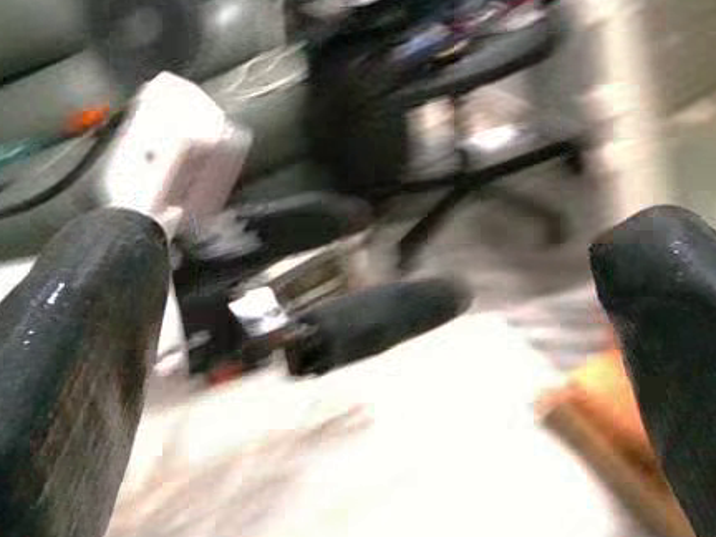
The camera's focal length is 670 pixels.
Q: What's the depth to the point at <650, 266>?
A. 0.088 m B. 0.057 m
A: A
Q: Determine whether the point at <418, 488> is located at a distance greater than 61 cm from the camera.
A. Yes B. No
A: A
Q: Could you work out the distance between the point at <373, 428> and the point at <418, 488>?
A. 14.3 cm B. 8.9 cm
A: A
